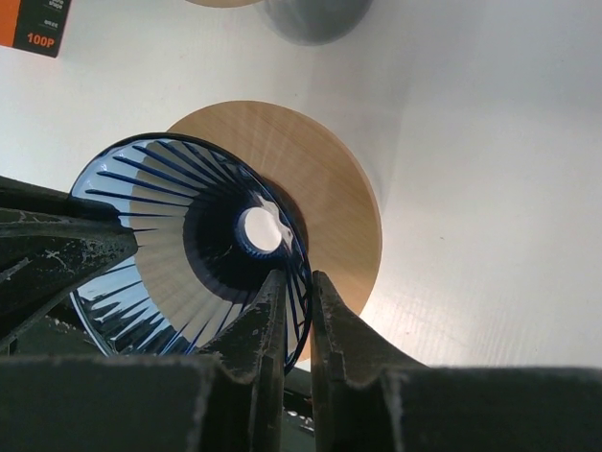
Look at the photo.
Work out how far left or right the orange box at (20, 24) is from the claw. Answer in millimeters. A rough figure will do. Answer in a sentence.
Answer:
I'd say 223 mm left.
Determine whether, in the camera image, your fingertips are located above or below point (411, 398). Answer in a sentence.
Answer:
In the camera image, the fingertips are above point (411, 398).
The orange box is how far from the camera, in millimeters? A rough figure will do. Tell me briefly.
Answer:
324 mm.
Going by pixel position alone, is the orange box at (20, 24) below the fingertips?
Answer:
No.
